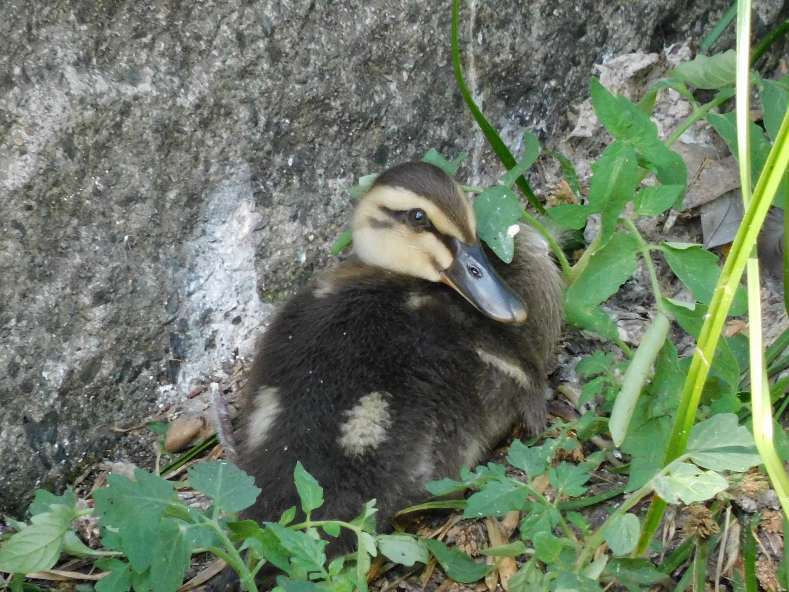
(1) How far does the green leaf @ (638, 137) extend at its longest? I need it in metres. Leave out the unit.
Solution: 0.054
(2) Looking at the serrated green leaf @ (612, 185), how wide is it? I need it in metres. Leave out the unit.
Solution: 0.017
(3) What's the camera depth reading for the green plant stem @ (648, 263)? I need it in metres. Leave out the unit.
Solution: 0.485
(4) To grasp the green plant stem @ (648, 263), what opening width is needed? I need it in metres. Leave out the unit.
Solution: 0.003
